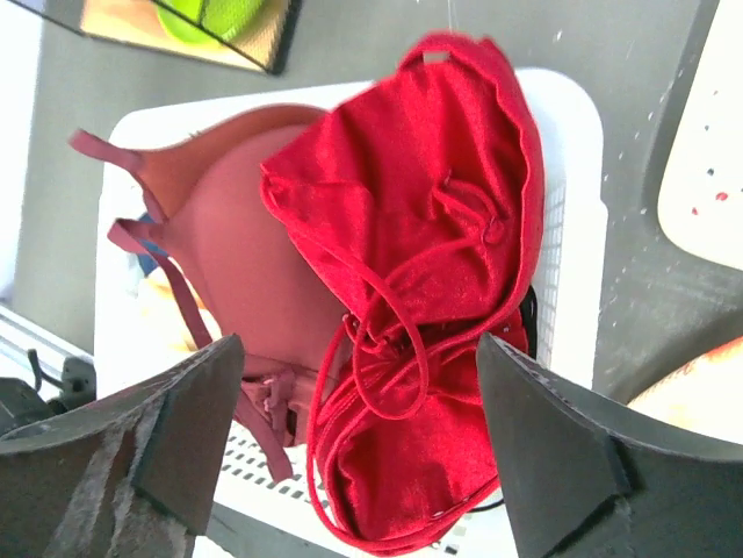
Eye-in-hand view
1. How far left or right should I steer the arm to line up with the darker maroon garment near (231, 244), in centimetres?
For the darker maroon garment near (231, 244): 6.9 centimetres to the left.
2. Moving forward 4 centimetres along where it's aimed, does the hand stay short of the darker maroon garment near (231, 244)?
Yes
